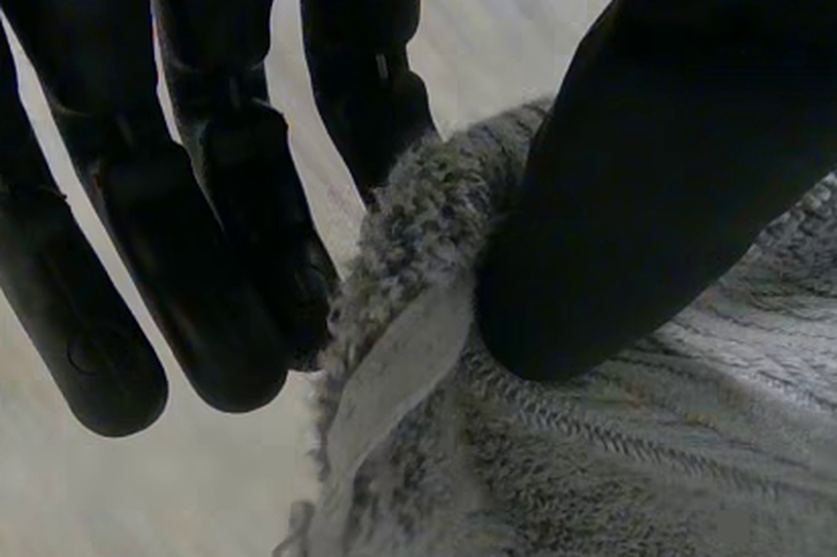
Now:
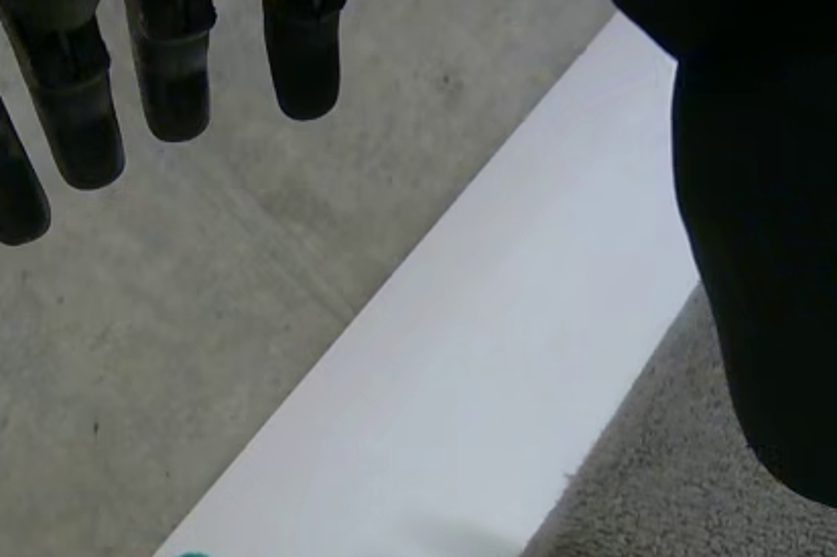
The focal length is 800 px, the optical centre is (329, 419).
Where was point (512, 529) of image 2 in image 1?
out of view
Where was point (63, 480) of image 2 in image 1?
out of view
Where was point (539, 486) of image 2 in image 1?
out of view
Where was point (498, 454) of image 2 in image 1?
out of view
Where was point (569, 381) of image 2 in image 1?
out of view
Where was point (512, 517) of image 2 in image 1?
out of view
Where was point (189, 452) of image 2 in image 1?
out of view
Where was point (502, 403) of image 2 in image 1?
out of view
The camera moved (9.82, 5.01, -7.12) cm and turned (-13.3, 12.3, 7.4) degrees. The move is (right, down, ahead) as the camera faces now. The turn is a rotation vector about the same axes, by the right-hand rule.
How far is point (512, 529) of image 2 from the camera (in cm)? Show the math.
Match in image 1: out of view, so can't triangulate
Estimated depth ≈ 31.2 cm
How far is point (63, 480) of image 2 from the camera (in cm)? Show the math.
Match in image 1: out of view, so can't triangulate
Estimated depth ≈ 60.5 cm
